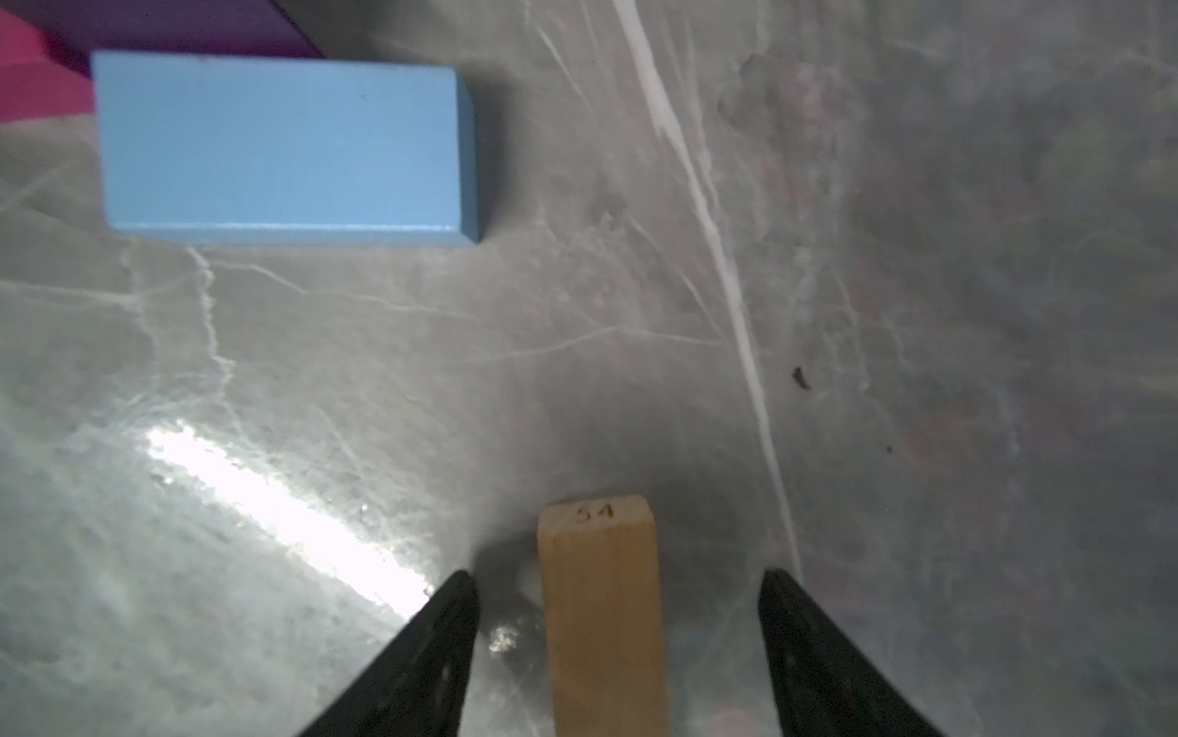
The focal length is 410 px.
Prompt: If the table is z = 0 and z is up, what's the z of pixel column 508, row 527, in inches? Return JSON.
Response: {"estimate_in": 0.0}

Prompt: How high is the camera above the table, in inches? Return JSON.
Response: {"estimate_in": 3.5}

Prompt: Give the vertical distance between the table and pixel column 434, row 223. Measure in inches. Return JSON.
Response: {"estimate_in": 0.6}

